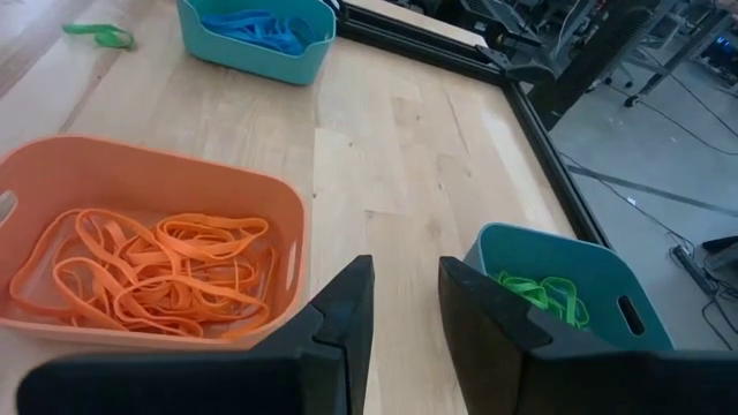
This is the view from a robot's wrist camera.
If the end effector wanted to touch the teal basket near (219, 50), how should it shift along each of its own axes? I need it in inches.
6.3 inches to the left / 2.9 inches up / 11.9 inches forward

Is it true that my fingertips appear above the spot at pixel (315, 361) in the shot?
yes

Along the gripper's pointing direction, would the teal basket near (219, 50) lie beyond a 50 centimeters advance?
no

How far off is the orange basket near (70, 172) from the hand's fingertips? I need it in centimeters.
21.3 centimeters

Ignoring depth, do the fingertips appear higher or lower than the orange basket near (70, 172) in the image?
lower

